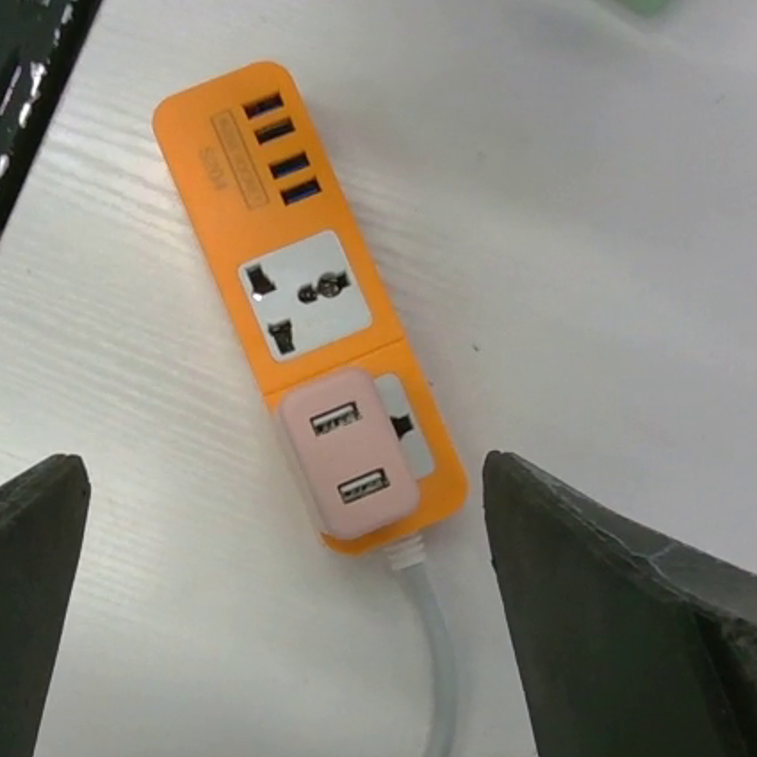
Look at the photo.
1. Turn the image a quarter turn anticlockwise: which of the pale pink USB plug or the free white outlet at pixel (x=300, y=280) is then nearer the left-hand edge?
the free white outlet
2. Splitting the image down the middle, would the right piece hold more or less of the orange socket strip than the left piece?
less
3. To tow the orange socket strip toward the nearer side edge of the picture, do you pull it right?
no
